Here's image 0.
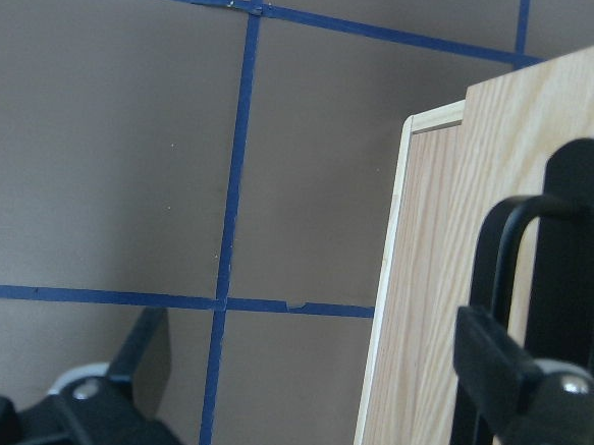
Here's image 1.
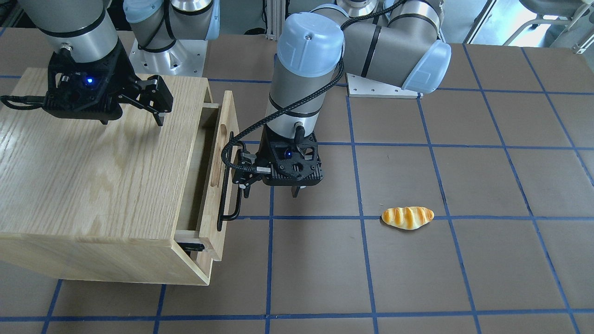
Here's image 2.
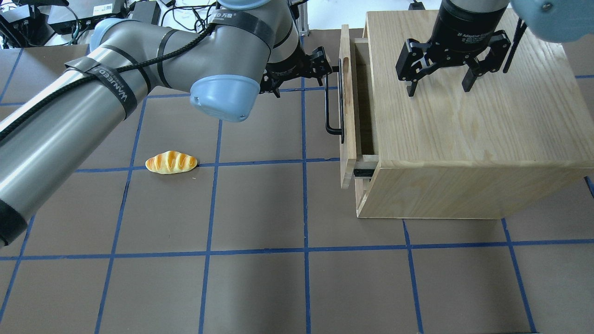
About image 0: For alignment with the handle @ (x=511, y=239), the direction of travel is right.
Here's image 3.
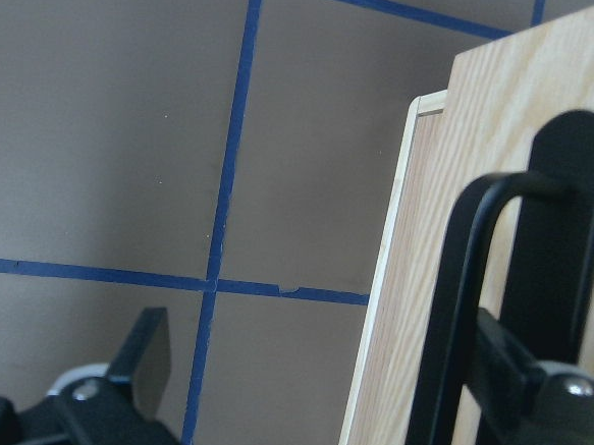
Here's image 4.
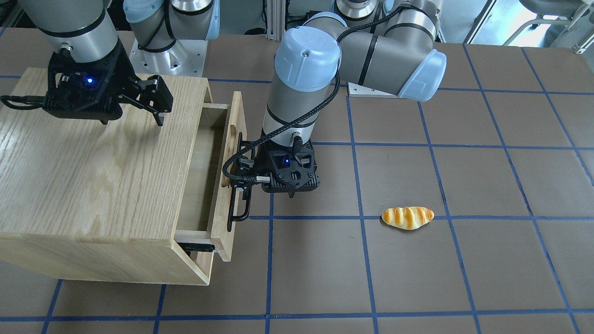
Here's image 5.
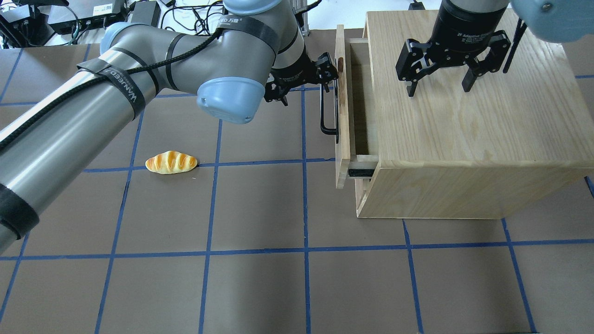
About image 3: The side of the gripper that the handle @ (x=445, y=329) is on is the right.
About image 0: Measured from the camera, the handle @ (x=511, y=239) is sixteen centimetres away.
